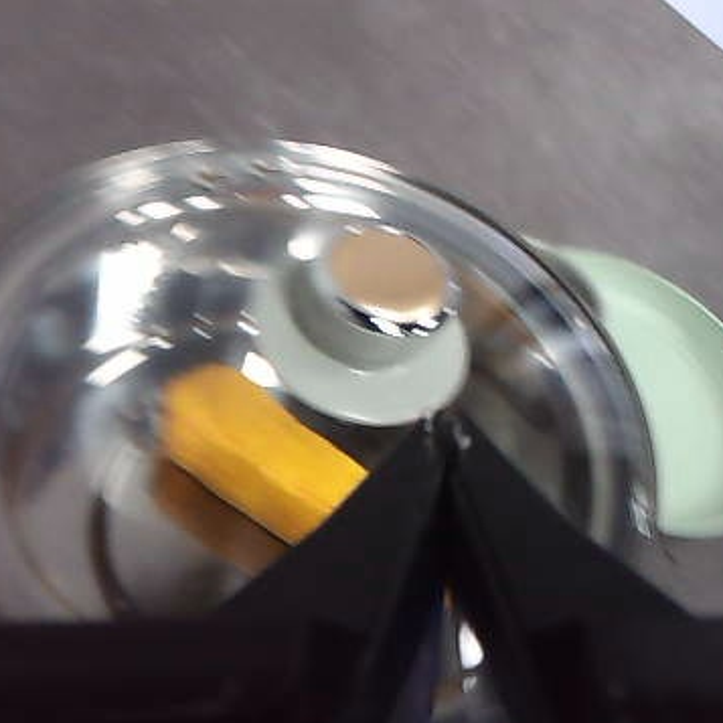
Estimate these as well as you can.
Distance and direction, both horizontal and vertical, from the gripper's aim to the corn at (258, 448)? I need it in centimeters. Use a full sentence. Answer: Lining up the fingers on the corn at (258, 448) means moving them 6.2 centimeters to the left and 9.6 centimeters down.
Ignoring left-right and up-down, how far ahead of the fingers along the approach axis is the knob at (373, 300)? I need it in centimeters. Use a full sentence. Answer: The forward offset of the knob at (373, 300) from the gripper's fingertips along the gripper's pointing direction is 12.4 centimeters.
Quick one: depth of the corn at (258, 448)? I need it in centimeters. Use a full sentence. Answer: The distance between the camera and the corn at (258, 448) comes out to 30.6 centimeters.
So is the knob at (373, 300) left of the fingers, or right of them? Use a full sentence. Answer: Horizontally, the knob at (373, 300) is offset from the gripper to the left.
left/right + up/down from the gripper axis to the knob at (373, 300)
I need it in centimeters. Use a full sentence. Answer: Aligning the claw with the knob at (373, 300) in the end effector's frame takes 2.0 centimeters to the left and 3.1 centimeters down.
